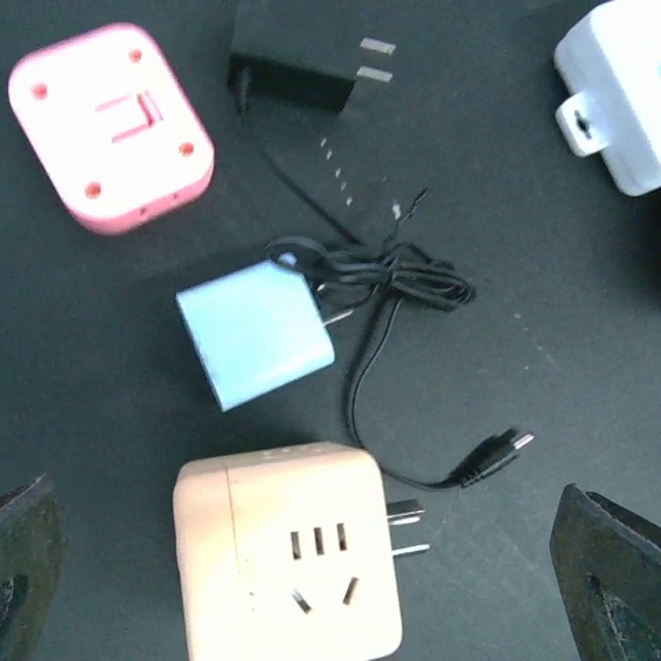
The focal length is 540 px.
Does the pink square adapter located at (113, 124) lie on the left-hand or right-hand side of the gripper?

Left

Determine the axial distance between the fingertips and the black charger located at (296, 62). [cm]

About 15.0 cm

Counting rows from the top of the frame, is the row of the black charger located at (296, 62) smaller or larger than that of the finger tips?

Smaller

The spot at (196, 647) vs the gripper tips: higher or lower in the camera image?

Lower

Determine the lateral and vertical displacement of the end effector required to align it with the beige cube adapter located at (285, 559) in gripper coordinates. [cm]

Left: 0.6 cm, down: 4.5 cm

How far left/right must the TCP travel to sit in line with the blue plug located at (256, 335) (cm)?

Left: 1.8 cm

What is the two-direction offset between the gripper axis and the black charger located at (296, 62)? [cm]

Left: 0.6 cm, up: 7.6 cm

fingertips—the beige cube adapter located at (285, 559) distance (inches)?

About 2.2 in

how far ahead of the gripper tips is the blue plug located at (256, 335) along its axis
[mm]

About 89 mm

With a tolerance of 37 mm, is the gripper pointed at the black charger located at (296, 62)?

No

